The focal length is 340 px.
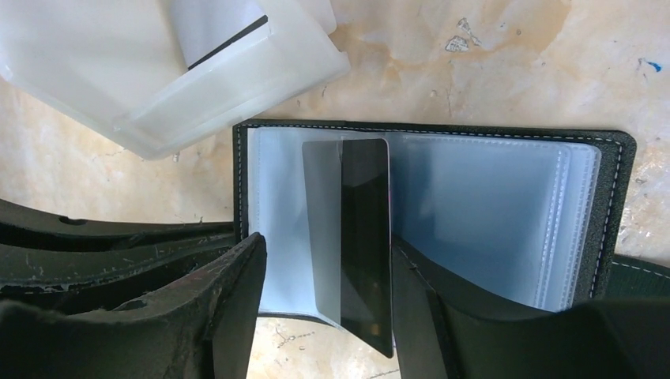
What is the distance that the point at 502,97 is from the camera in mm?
123

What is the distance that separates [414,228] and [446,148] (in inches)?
1.35

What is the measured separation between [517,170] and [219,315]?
0.352 ft

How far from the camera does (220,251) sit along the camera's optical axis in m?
0.17

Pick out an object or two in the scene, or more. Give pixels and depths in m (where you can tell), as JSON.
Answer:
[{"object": "clear-white box", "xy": [237, 87]}, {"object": "table", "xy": [473, 54], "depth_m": 0.125}, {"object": "card holder", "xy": [489, 205], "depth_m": 0.126}]

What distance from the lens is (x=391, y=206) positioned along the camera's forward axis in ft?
0.47

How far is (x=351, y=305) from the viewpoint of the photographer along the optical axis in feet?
0.47

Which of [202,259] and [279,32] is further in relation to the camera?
[202,259]

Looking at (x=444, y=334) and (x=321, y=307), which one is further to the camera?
(x=321, y=307)

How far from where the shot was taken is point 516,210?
0.12m

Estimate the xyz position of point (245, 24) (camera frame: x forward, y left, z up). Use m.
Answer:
(0.166, 0.044, 0.082)

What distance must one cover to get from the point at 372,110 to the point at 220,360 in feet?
0.36

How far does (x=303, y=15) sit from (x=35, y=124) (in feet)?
1.02

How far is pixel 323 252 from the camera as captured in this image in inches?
6.07

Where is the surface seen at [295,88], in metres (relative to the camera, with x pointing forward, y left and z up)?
(0.128, 0.015, 0.039)

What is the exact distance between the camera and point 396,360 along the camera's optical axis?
16.7cm

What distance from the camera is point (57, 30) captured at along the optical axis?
0.14 meters

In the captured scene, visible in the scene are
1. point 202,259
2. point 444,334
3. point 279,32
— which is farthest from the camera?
point 202,259
